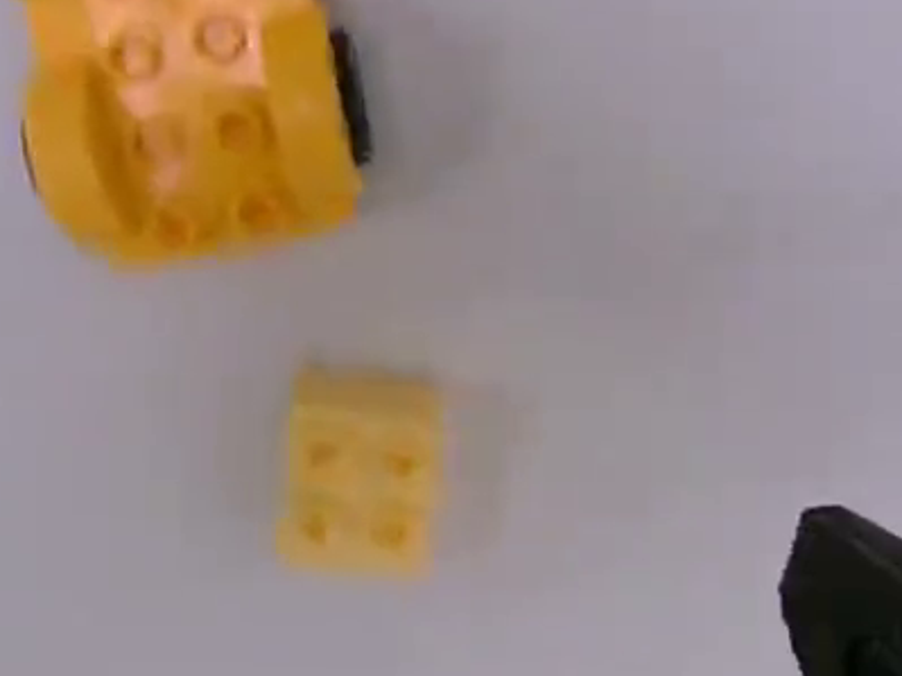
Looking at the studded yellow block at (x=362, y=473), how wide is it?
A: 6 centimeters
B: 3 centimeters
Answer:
B
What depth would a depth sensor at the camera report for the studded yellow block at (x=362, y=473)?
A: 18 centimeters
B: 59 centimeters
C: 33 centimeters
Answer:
A
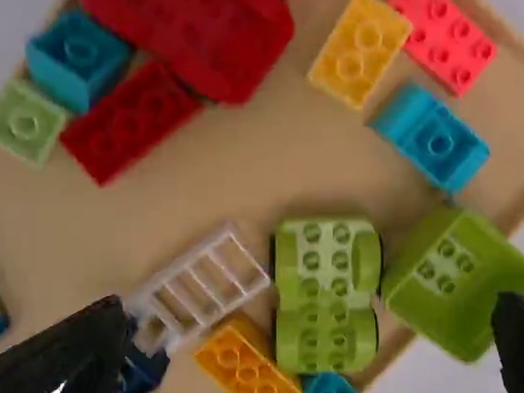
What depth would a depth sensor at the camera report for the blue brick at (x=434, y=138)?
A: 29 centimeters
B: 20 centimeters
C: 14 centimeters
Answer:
B
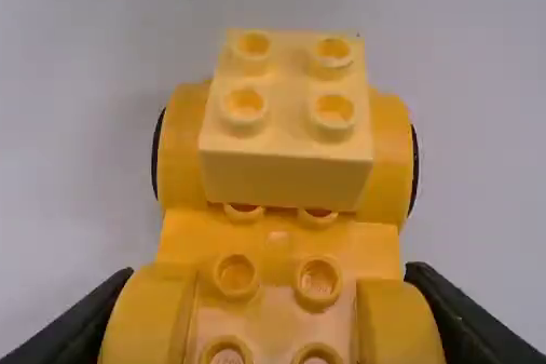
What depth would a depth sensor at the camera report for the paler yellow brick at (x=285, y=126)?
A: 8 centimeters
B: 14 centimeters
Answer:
A
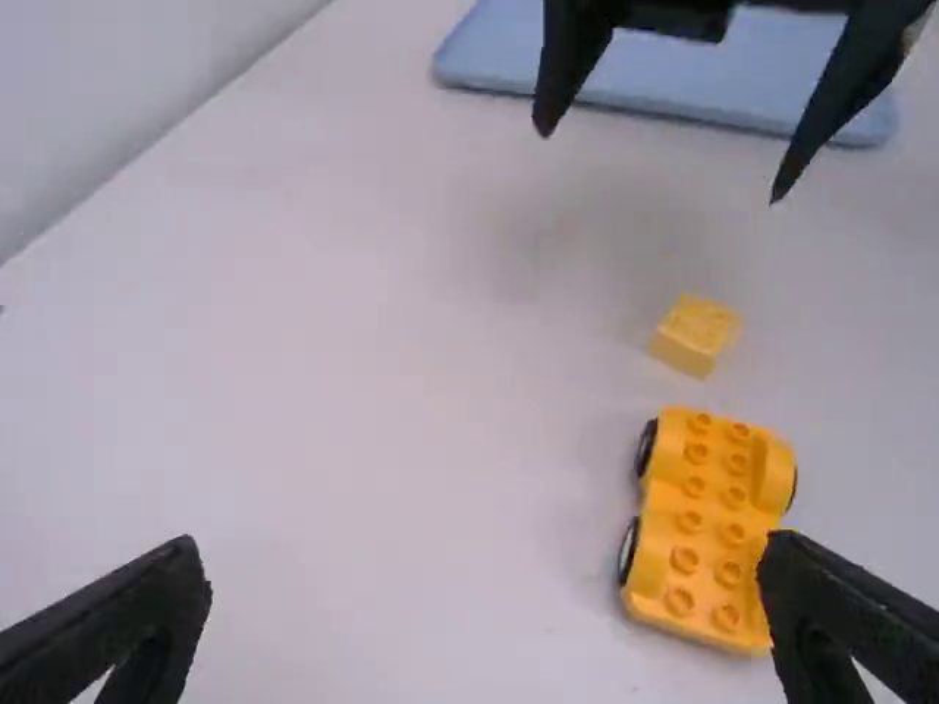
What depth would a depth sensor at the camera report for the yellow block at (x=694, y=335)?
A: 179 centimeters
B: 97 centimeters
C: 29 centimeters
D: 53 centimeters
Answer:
C
